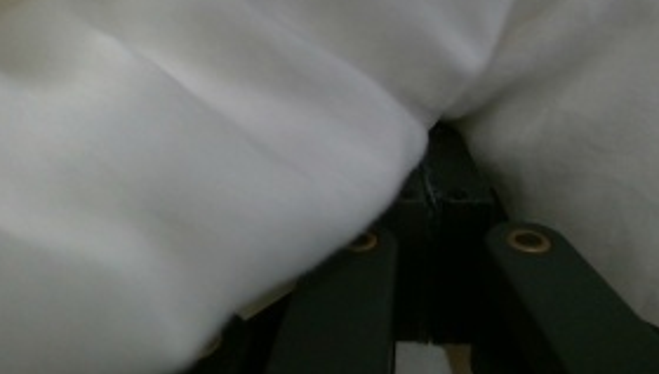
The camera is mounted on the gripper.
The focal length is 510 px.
The image puts the spot at x=537, y=34 at a depth of 8.6 cm.
Of the spot at x=540, y=34 and the spot at x=358, y=309, the one nearer the lens is the spot at x=358, y=309.
The actual distance between the spot at x=358, y=309 and the spot at x=620, y=311 is close to 3.2 cm.
Relative to the camera, the spot at x=410, y=255 sits at a depth of 8.5 cm.
From the viewpoint of this photo, the spot at x=478, y=36 is 8.5 cm away.
The distance from the camera to the spot at x=354, y=358 comes out to 5.8 cm.
